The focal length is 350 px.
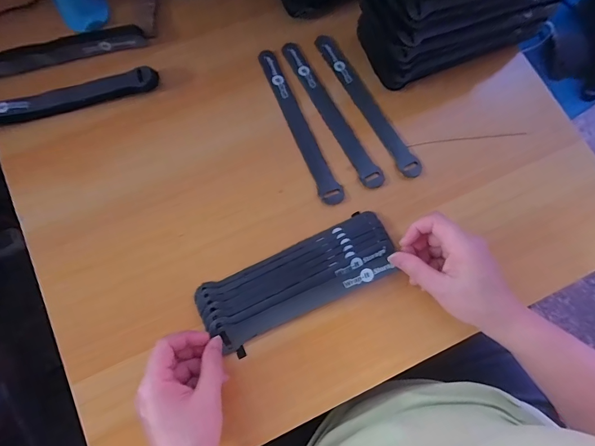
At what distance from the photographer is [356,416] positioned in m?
0.35

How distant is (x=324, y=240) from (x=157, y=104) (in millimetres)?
253

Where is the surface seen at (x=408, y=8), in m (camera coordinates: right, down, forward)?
(0.101, -0.194, 0.313)

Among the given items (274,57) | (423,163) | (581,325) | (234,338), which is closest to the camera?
(234,338)

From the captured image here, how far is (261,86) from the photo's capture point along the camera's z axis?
1.352 ft

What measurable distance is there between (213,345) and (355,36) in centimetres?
38.5

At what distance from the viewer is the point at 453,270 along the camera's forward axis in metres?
0.30

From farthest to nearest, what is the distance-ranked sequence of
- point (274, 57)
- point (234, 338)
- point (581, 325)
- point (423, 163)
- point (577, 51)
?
point (581, 325), point (577, 51), point (274, 57), point (423, 163), point (234, 338)

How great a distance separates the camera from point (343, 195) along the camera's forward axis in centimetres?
37.3

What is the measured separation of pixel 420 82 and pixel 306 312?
0.30m

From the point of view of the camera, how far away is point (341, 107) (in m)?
0.40

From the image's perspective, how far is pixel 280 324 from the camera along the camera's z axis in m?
0.34

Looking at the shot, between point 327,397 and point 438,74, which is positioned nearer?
point 327,397

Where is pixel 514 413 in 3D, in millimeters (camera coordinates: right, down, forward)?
(205, 179, 326)

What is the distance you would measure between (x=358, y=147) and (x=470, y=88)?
164mm

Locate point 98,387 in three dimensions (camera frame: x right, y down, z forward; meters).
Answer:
(-0.188, 0.155, 0.327)

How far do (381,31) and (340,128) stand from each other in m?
0.11

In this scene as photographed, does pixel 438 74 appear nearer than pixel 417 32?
No

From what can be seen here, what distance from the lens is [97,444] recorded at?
12.46 inches

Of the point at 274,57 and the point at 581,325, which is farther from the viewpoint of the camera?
the point at 581,325

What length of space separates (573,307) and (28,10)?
4.055 feet

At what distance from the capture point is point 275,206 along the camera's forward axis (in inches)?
14.64

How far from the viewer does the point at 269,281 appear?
34.6 cm
